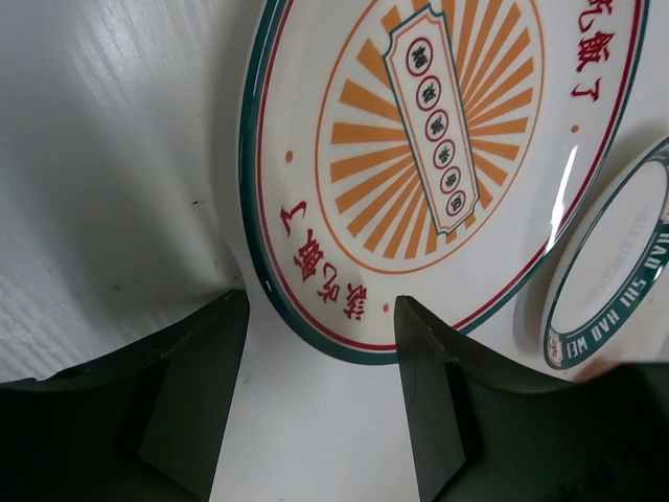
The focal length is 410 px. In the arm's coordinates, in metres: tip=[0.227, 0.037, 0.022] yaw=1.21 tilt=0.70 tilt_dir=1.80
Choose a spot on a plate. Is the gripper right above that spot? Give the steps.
Plate: at (425, 140)
Going straight down, the gripper lands at: (317, 300)
Error right in the image ~ 0.058 m
Error up in the image ~ 0.048 m
Image right, in the arm's axes = (cos(yaw), sin(yaw)) = (cos(1.21), sin(1.21)) = (0.353, 0.936)
Image up, in the arm's axes = (-sin(yaw), cos(yaw)) = (-0.936, 0.353)
Move = error right * image right + error up * image up = 0.058 * (0.353, 0.936) + 0.048 * (-0.936, 0.353) = (-0.024, 0.071) m
Target = tip + move = (0.227, 0.037) + (-0.024, 0.071) = (0.203, 0.108) m
Length of the move = sqrt((-0.024)**2 + 0.071**2) = 0.075 m
Lined up (within 0.02 m)? 0.075 >= 0.02, so no
